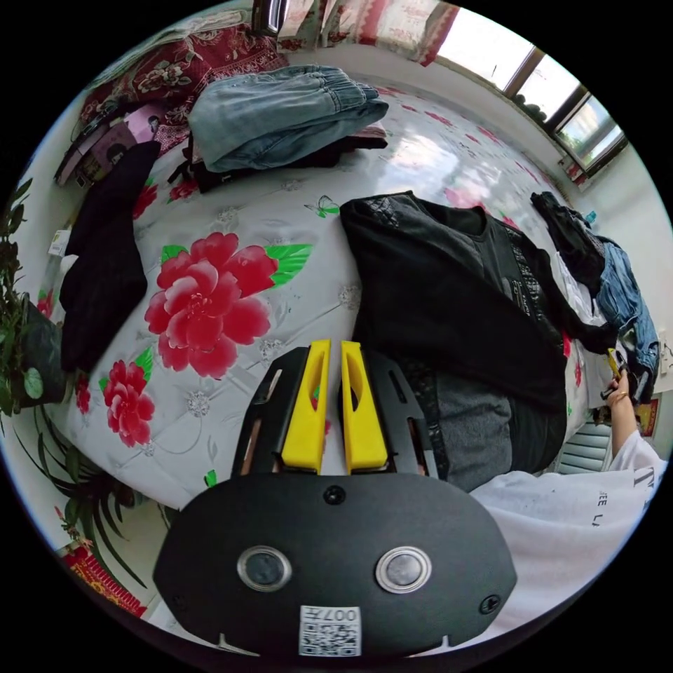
What depth would a depth sensor at the camera report for the point at (315, 316), in cm?
The scene depth at the point at (315, 316) is 23cm.

How far away does the point at (463, 377) sit from the point where this was shot, in cm?
Along the camera's viewing axis, the point at (463, 377) is 23cm out.

What is the depth value of the point at (385, 289), in cm?
The point at (385, 289) has a depth from the camera of 22cm.

Any idea how far the point at (495, 230) is from the point at (463, 377), in cm?
The estimated distance from the point at (463, 377) to the point at (495, 230) is 34cm.

